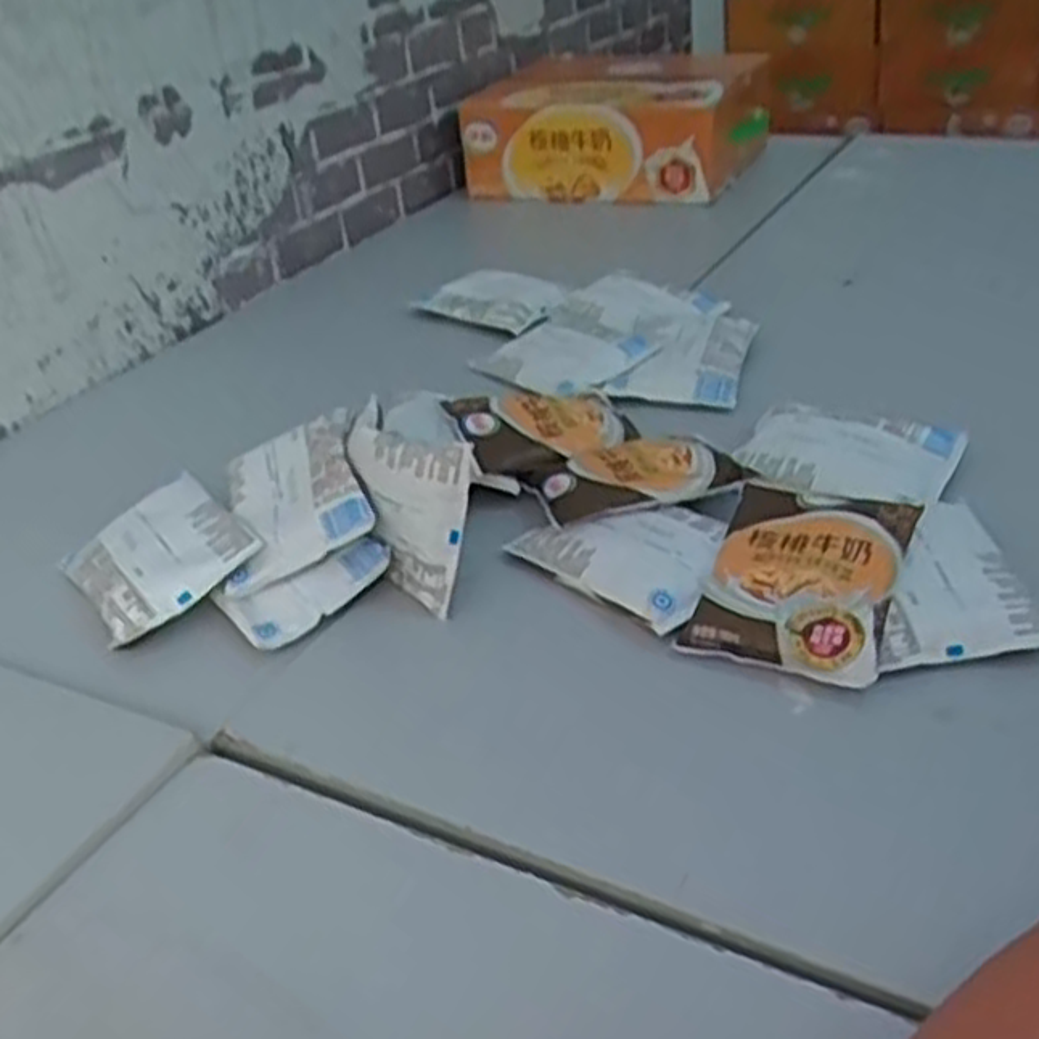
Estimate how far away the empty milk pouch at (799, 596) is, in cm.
56.8
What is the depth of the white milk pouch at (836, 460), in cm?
67.9
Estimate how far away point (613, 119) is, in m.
1.226
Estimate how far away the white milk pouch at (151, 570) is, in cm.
64.5
